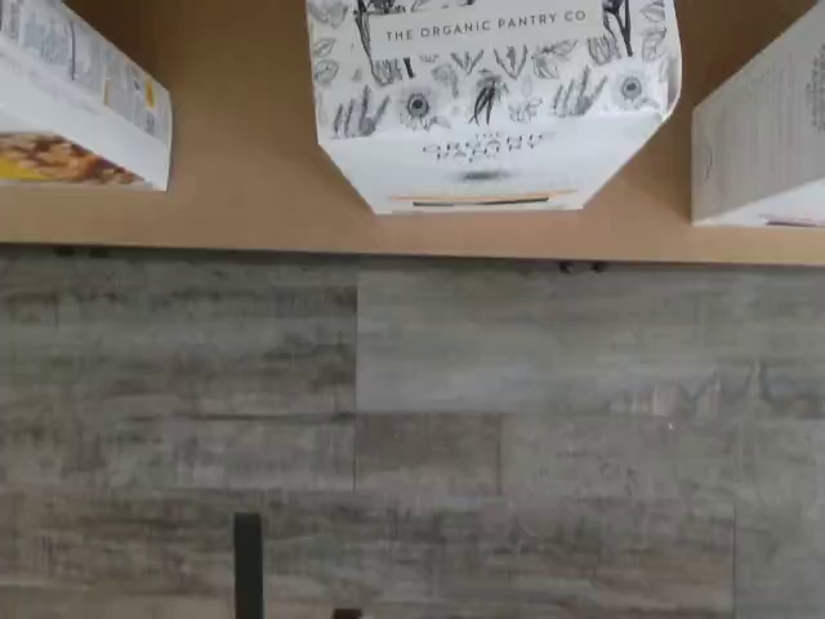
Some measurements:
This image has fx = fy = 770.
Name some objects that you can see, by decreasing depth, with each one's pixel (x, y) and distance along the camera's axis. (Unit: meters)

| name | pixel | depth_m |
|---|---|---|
| white cardboard box | [75, 110] | 0.337 |
| white cardboard box | [759, 138] | 0.336 |
| white cardboard box | [422, 105] | 0.262 |

